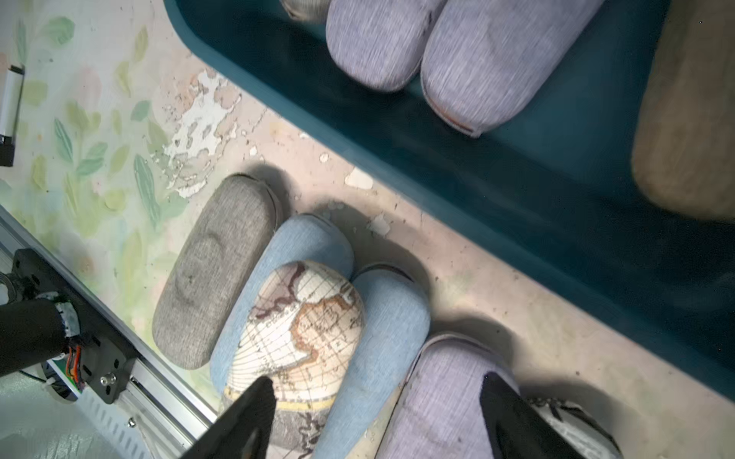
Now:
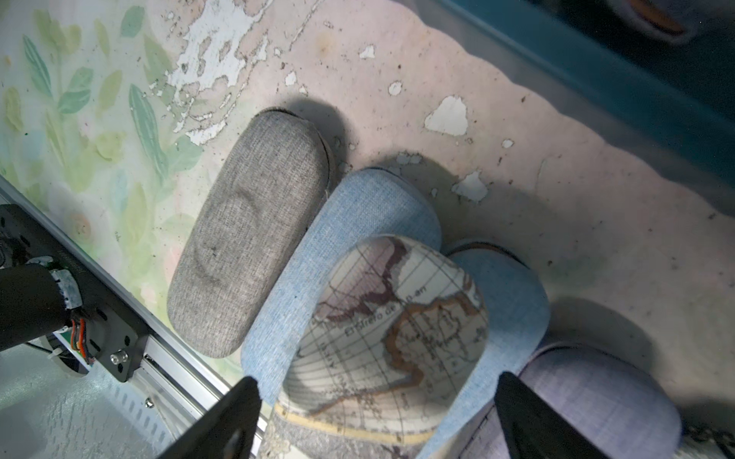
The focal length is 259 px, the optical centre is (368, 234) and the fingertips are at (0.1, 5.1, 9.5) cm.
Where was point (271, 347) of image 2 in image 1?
[230, 353]
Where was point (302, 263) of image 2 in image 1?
[253, 285]
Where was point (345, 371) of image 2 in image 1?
[267, 353]
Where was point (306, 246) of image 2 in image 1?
[256, 272]
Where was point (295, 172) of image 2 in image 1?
[249, 218]
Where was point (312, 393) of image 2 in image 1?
[247, 374]
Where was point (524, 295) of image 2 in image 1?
[407, 301]
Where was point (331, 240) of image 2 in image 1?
[273, 266]
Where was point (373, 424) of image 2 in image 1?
[291, 395]
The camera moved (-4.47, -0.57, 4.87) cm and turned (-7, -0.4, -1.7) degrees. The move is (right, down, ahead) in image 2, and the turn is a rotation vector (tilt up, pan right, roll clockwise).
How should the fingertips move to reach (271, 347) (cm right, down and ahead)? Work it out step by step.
Same point in image 1: (230, 353)
Lens distortion: small
With the camera's turn undone = (230, 353) rotated by (7, 0.4, 1.7) degrees = (236, 312)
Shift in x = 236 - 271 = -35 px
Pixels from centre = 236 - 368 = -132 px
Depth = (focal length × move right - pixels from centre × move ahead) / shift = (259 × (-4.47) - (-132) × 4.87) / (-35) = (-1157.73 - (-642.84)) / (-35) = -514.89 / (-35) = 14.7 cm
Right of the camera ≈ -5.5 cm
Down from the camera ≈ 6.0 cm
Offset = (right, down, depth) - fingertips = (-5.5, 6.0, 14.7) - (0.1, 5.1, 9.5) = (-5.6, 0.9, 5.2) cm
Between the fingers? no
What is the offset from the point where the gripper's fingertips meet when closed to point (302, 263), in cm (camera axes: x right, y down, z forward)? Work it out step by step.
Same point in image 1: (253, 285)
Lens distortion: small
With the camera's turn undone = (253, 285) rotated by (7, 0.4, 1.7) degrees = (256, 249)
Shift in x = 256 - 302 = -46 px
Pixels from centre = 256 - 368 = -112 px
Depth = (focal length × move right - pixels from centre × move ahead) / shift = (259 × (-4.47) - (-112) × 4.87) / (-46) = (-1157.73 - (-545.44)) / (-46) = -612.29 / (-46) = 13.3 cm
Right of the camera = (x - centre x) × depth / focal length = (302 - 368) × 13.3 / 259 = -3.4 cm
Down from the camera = (y - centre y) × depth / focal length = (263 - 234) × 13.3 / 259 = 1.5 cm
Offset = (right, down, depth) - fingertips = (-3.4, 1.5, 13.3) - (0.1, 5.1, 9.5) = (-3.5, -3.6, 3.8) cm
Between the fingers? no
